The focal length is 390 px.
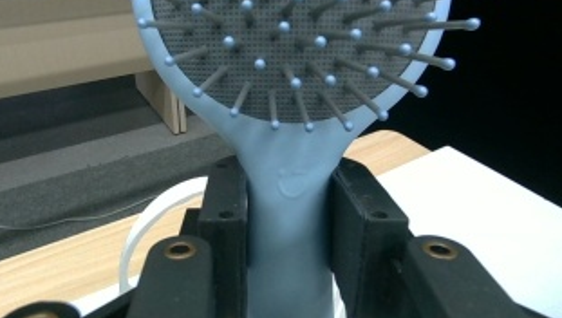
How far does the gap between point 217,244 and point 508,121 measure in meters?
1.04

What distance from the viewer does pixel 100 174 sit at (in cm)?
158.5

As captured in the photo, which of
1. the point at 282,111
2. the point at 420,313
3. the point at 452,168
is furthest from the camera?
the point at 452,168

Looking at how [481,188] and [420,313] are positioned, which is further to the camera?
[481,188]

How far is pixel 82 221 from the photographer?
1.36 meters

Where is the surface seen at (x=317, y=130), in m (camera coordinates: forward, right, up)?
(0.087, 0.008, 0.006)

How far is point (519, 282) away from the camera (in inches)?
14.19

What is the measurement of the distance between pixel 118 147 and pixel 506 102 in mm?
1515

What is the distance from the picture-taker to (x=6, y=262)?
360 mm

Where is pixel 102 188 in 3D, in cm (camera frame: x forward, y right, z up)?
(151.4, -71.4, -11.9)

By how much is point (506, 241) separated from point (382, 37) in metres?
0.39

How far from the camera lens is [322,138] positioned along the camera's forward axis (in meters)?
0.09

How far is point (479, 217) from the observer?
0.43m

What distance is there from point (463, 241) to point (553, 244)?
90 mm

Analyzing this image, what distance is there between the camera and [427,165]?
0.50m

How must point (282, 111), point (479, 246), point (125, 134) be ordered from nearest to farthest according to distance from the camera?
point (282, 111) < point (479, 246) < point (125, 134)

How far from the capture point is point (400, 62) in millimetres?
85

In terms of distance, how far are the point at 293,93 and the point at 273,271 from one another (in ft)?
0.14

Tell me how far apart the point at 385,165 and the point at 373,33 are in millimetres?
463

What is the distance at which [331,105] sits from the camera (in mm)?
81

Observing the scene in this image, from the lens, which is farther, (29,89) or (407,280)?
(29,89)

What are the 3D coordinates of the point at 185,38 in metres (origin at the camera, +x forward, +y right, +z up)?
(0.082, -0.020, 0.025)

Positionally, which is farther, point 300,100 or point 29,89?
point 29,89
